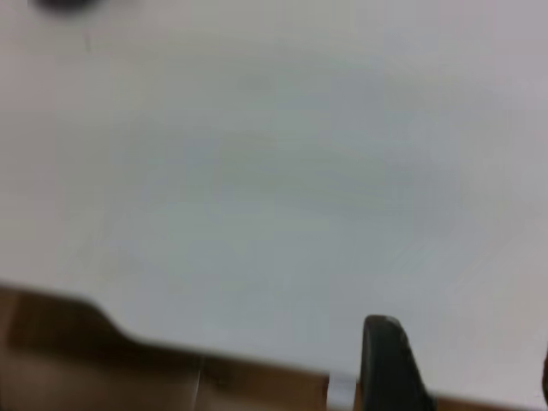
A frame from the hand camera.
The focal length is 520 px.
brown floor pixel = (77, 360)
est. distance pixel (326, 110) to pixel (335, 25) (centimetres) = 10
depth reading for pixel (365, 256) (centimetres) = 46
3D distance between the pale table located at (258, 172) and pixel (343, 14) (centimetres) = 20
